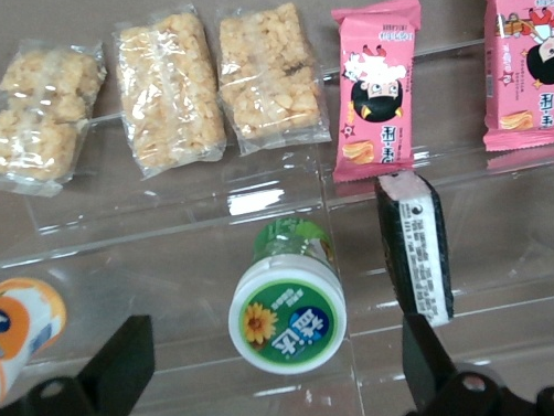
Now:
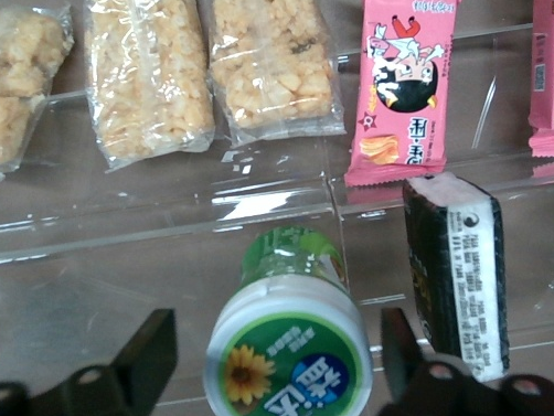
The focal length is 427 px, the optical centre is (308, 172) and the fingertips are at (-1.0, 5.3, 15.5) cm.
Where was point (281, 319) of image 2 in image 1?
[279, 284]
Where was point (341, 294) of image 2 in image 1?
[324, 266]
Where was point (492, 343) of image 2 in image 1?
[439, 298]
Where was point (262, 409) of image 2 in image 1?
[270, 346]
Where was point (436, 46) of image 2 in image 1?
[400, 68]
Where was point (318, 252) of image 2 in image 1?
[310, 236]
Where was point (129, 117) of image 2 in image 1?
[157, 135]
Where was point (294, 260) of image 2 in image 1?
[291, 243]
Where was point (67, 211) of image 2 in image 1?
[111, 211]
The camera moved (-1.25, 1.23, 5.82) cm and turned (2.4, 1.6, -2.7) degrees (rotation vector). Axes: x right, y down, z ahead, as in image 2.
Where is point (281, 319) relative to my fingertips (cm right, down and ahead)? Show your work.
Same point in image 1: (279, 284)
Lens distortion: small
Corrected for the turn = (279, 284) rotated by (-2.4, -1.6, 2.7) degrees = (261, 302)
Shift in x = 261 - 281 = -20 px
Pixels from centre = 261 - 308 = -47 px
Depth = (focal length * move right - pixels from centre * move ahead) / shift = (427 * (-1.25) - (-47) * 5.82) / (-20) = (-533.75 - (-273.54)) / (-20) = -260.21 / (-20) = 13.0 cm
Right of the camera = (x - centre x) * depth / focal length = (281 - 308) * 13.0 / 427 = -0.8 cm
Down from the camera = (y - centre y) * depth / focal length = (319 - 172) * 13.0 / 427 = 4.5 cm
Offset = (right, down, depth) - fingertips = (-0.8, 4.5, 13.0) - (-1.0, 5.3, 15.5) = (0.2, -0.8, -2.5) cm
Between the fingers? maybe
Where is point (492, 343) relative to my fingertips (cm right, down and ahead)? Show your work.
Same point in image 1: (439, 298)
Lens distortion: small
Corrected for the turn = (439, 298) rotated by (-2.4, -1.6, 2.7) degrees = (421, 322)
Shift in x = 421 - 492 = -71 px
Pixels from centre = 421 - 308 = 113 px
Depth = (focal length * move right - pixels from centre * move ahead) / shift = (427 * (-1.25) - 113 * 5.82) / (-71) = (-533.75 - 657.66) / (-71) = -1191.41 / (-71) = 16.8 cm
Right of the camera = (x - centre x) * depth / focal length = (492 - 308) * 16.8 / 427 = 7.2 cm
Down from the camera = (y - centre y) * depth / focal length = (343 - 172) * 16.8 / 427 = 6.7 cm
Offset = (right, down, depth) - fingertips = (7.2, 6.7, 16.8) - (-1.0, 5.3, 15.5) = (8.2, 1.4, 1.3) cm
Between the fingers? no
